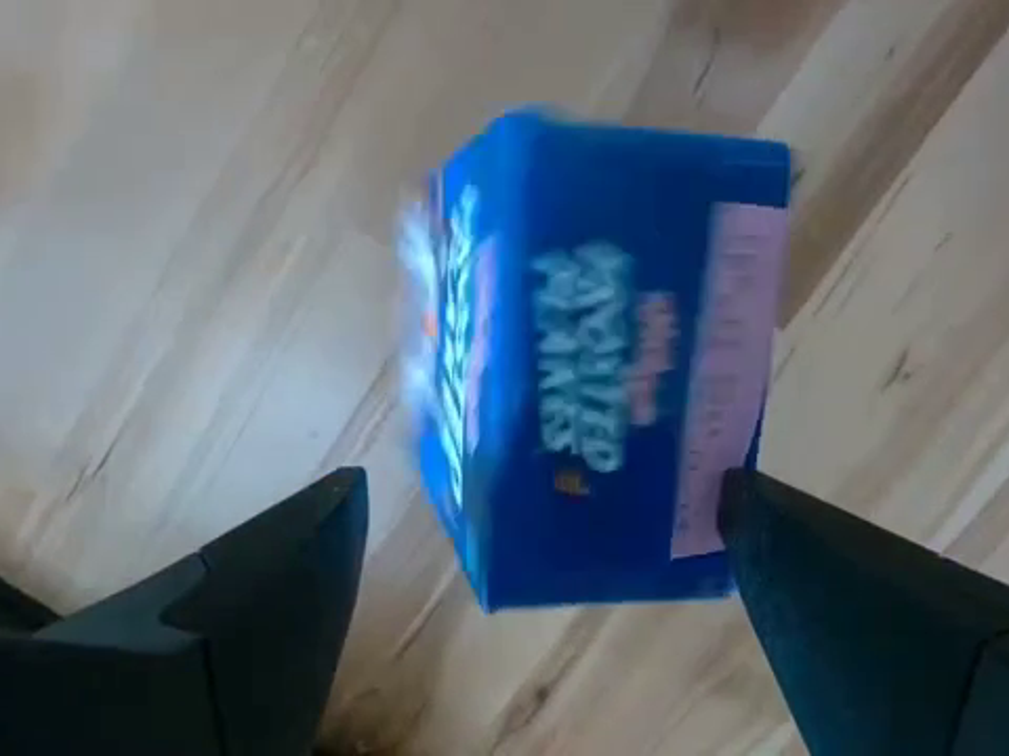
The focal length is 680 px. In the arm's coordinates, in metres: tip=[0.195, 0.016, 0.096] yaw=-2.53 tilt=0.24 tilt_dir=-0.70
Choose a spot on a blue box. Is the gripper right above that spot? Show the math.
Blue box: pixel (598, 358)
Spot straight below the gripper: (555, 503)
Error right in the image: about 0.005 m
Error up in the image: about 0.025 m
Image right, in the arm's axes = (cos(yaw), sin(yaw)) = (cos(-2.53), sin(-2.53)) = (-0.819, -0.574)
Image up, in the arm's axes = (-sin(yaw), cos(yaw)) = (0.574, -0.819)
Move = error right * image right + error up * image up = 0.005 * (-0.819, -0.574) + 0.025 * (0.574, -0.819) = (0.010, -0.023) m
New position = tip + move = (0.195, 0.016) + (0.010, -0.023) = (0.205, -0.007) m
Distance to move = sqrt(0.010^2 + (-0.023)^2) = 0.025 m
Lined up (within 0.02 m)? 0.025 >= 0.02, so no
